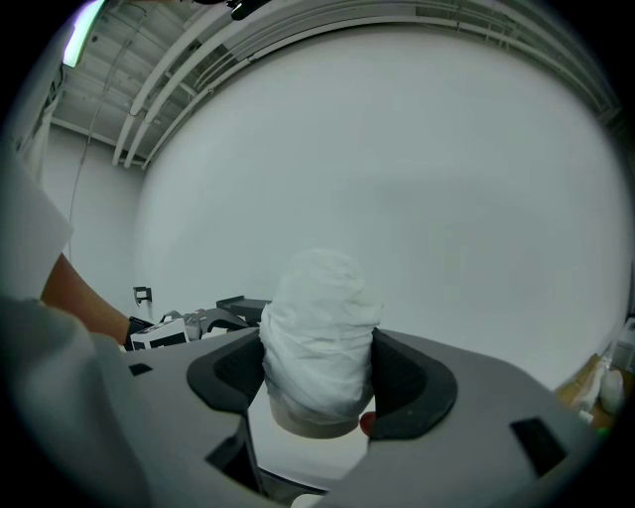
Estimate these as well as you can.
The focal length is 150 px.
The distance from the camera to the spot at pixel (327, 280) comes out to 9.3 cm.
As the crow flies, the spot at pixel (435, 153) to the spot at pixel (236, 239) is 54.9 cm.
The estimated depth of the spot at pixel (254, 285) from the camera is 36.8 cm.
